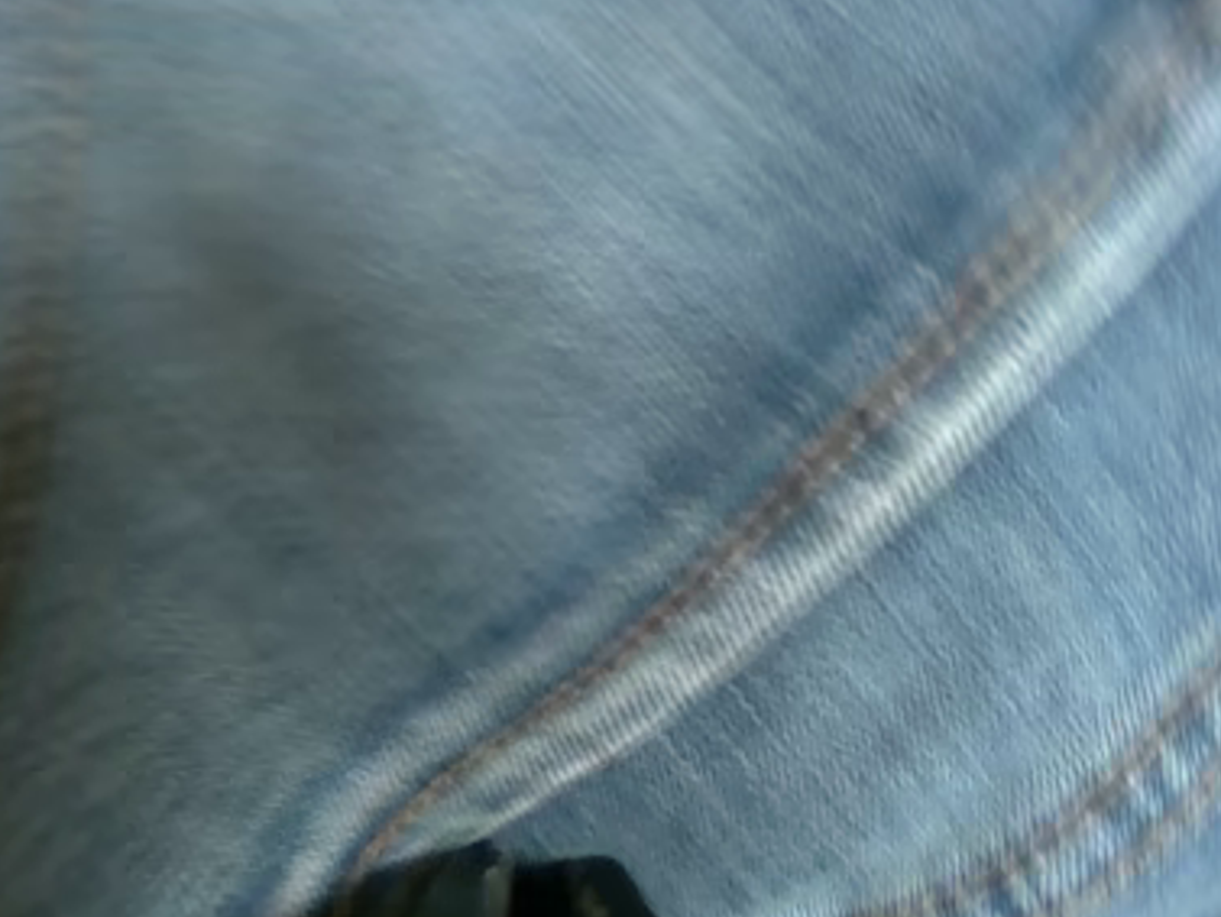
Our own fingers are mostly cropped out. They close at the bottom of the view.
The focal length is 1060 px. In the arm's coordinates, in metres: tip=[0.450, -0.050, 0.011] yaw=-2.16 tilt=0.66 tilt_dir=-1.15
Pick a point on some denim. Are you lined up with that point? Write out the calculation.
Denim: pixel (730, 413)
Spot straight below the gripper: (446, 843)
Error right in the picture: about 0.036 m
Error up in the picture: about 0.053 m
Picture right, in the arm's axes = (cos(yaw), sin(yaw)) = (cos(-2.16), sin(-2.16)) = (-0.556, -0.831)
Picture up, in the arm's axes = (-sin(yaw), cos(yaw)) = (0.831, -0.556)
Move = error right * picture right + error up * picture up = 0.036 * (-0.556, -0.831) + 0.053 * (0.831, -0.556) = (0.024, -0.059) m
New position = tip + move = (0.450, -0.050) + (0.024, -0.059) = (0.474, -0.109) m
Distance to move = sqrt(0.024^2 + (-0.059)^2) = 0.064 m
Lined up (within 0.02 m)? 0.064 >= 0.02, so no
